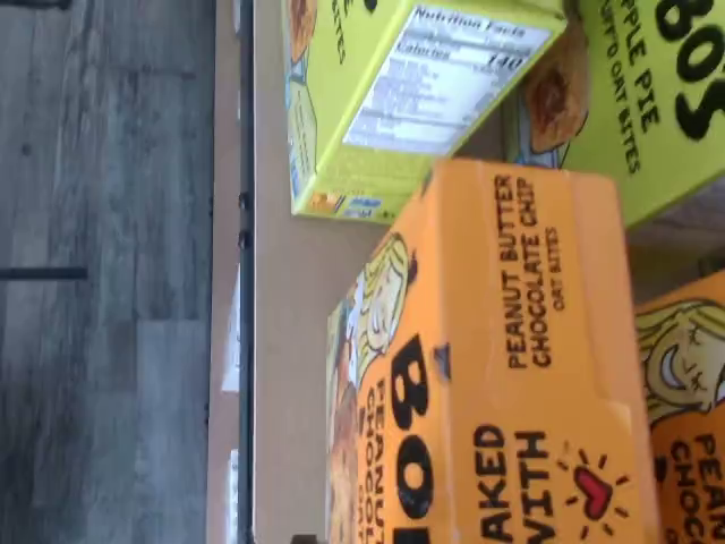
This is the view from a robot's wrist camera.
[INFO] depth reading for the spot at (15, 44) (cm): 106.8
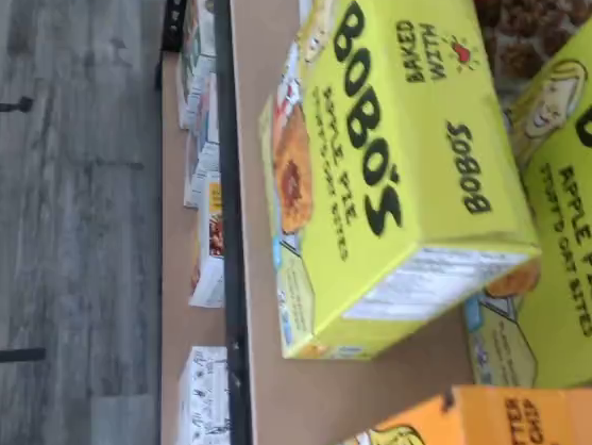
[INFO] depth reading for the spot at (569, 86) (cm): 30.0
